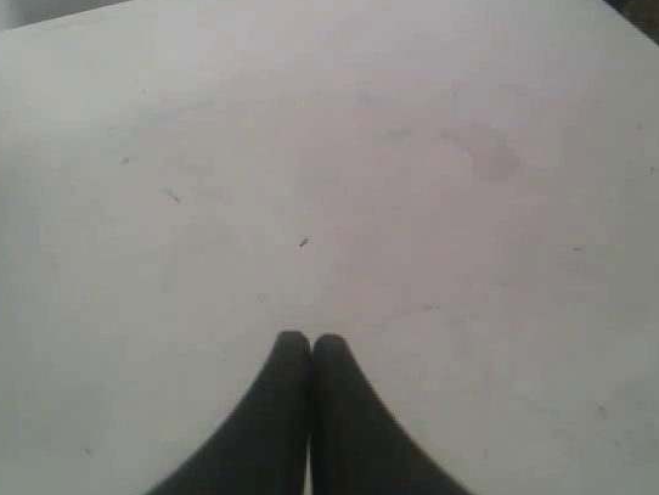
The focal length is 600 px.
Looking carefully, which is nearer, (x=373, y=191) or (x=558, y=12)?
(x=373, y=191)

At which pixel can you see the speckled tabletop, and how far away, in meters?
(435, 172), 0.363 meters

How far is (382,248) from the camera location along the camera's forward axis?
328mm

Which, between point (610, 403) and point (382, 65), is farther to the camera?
point (382, 65)

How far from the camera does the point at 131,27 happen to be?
0.590 m

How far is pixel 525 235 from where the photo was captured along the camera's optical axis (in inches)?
12.51

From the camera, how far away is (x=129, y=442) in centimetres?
27.4

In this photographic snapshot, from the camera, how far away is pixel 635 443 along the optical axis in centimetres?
23.8

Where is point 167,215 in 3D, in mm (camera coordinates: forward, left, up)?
(379, 104, 20)

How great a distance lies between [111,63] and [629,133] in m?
0.432

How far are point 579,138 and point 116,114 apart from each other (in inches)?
13.55

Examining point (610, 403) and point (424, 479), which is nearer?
point (424, 479)

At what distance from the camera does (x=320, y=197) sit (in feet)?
1.200

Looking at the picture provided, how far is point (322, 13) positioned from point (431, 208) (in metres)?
0.281

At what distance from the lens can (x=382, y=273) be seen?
1.038 ft

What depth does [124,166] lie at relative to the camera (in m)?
0.425

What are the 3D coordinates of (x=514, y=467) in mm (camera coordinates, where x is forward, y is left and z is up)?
(239, -71, -84)

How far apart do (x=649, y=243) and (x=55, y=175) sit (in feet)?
1.257
